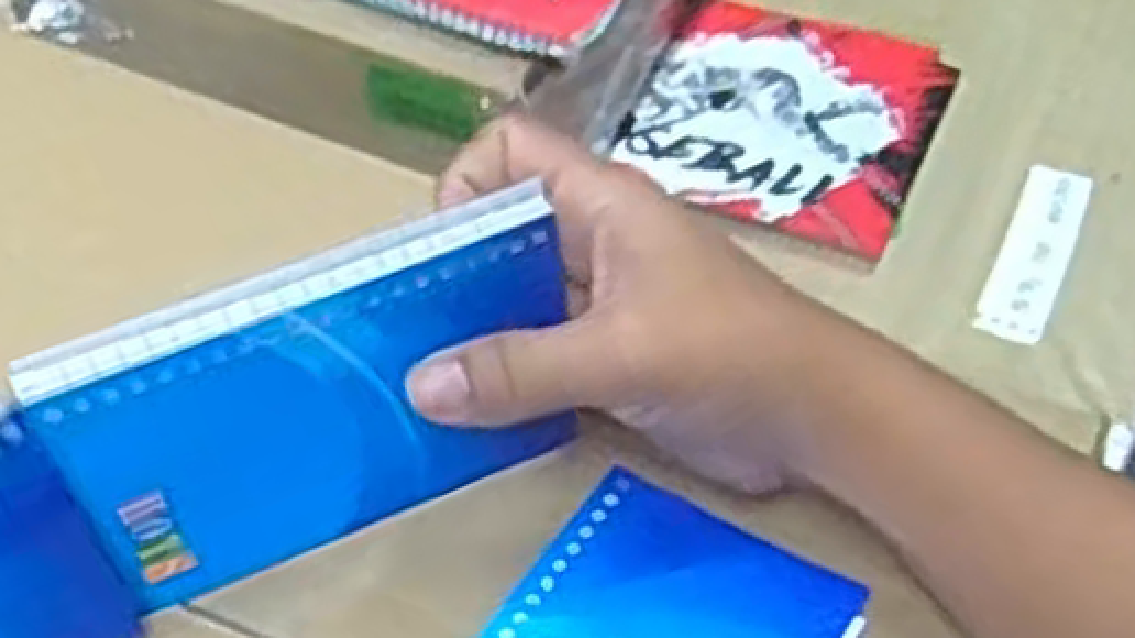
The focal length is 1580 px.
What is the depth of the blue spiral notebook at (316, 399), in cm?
39.7
